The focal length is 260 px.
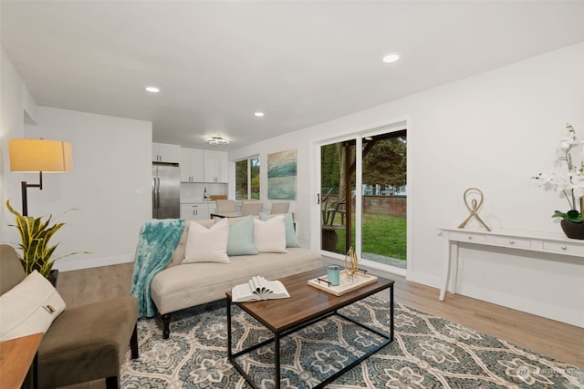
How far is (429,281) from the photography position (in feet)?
10.8

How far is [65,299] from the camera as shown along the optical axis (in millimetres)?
2893

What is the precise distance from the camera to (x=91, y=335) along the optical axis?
1.38 meters

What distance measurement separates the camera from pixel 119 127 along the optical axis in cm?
448

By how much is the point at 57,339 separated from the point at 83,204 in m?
3.59

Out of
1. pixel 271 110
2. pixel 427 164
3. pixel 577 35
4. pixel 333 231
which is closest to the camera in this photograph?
pixel 577 35

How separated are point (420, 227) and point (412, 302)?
103cm

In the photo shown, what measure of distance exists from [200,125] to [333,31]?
3527 millimetres

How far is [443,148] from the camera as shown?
3195 millimetres

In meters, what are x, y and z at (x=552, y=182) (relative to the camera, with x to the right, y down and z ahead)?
(2.27, -0.10, 2.31)

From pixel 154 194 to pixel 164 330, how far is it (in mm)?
4256

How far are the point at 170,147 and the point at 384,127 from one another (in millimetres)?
5038

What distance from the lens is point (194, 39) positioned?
2.20 m

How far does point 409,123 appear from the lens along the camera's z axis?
349cm

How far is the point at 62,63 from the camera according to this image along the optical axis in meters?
2.62

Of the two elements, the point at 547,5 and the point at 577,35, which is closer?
the point at 547,5

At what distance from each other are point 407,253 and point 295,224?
79.9 inches

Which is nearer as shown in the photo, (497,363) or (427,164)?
(497,363)

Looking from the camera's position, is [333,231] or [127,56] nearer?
[127,56]

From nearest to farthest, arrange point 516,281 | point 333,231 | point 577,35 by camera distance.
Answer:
1. point 577,35
2. point 516,281
3. point 333,231

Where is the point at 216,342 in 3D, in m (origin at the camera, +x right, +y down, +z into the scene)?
(-0.59, 1.16, 2.06)

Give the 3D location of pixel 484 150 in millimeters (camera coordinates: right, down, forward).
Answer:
(2079, -474, 2861)

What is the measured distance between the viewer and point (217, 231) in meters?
2.73
